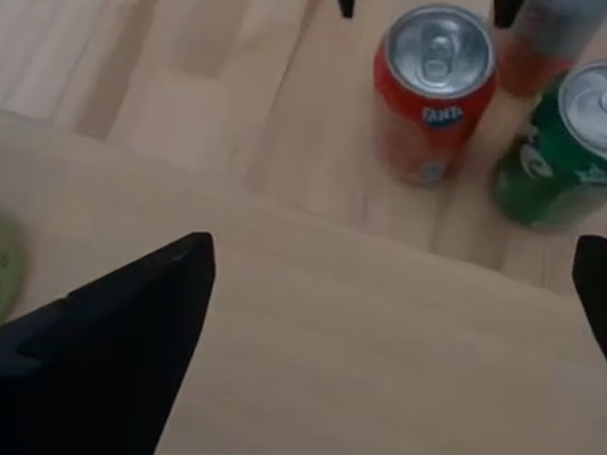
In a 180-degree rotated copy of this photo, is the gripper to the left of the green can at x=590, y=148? no
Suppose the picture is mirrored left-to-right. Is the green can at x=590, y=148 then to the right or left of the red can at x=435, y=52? left
